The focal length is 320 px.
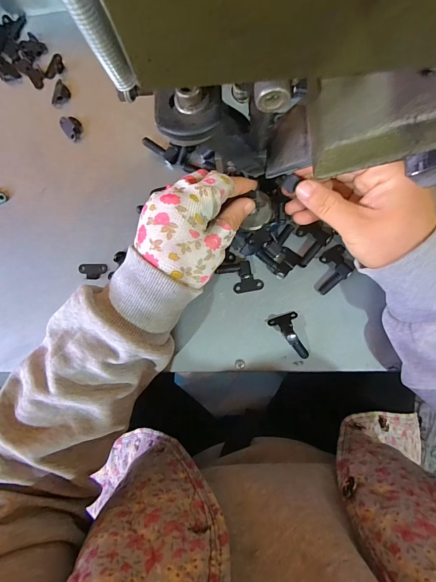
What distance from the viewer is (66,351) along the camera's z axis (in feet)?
0.79

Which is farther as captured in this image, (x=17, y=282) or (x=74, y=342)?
(x=17, y=282)

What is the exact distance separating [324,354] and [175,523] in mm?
187

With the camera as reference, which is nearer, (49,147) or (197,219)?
(197,219)

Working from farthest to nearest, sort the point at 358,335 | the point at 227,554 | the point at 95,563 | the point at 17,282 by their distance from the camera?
the point at 17,282 > the point at 358,335 > the point at 227,554 > the point at 95,563

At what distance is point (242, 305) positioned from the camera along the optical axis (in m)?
0.32

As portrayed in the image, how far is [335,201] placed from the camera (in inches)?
9.15

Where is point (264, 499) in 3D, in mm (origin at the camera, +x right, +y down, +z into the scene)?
(38, 169, 259)

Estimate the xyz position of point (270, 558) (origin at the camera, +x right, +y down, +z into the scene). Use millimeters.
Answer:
(37, 189, 225)

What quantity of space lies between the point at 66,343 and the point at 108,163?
192 mm

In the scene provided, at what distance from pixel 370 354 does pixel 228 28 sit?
0.30 metres

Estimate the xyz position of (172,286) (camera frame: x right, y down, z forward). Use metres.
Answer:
(-0.034, -0.003, 0.238)

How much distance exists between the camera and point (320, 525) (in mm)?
223

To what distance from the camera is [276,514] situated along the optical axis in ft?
0.80

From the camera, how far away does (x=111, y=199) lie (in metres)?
0.34

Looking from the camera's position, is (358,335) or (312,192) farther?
(358,335)

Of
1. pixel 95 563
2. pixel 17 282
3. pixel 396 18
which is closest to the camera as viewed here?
pixel 396 18

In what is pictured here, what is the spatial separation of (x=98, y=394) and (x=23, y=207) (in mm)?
226

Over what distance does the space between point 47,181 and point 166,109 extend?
272 mm

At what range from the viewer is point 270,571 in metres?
0.22

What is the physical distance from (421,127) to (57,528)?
0.32m

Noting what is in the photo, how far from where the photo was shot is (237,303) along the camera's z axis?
31.5 centimetres

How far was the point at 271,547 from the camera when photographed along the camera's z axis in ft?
0.75
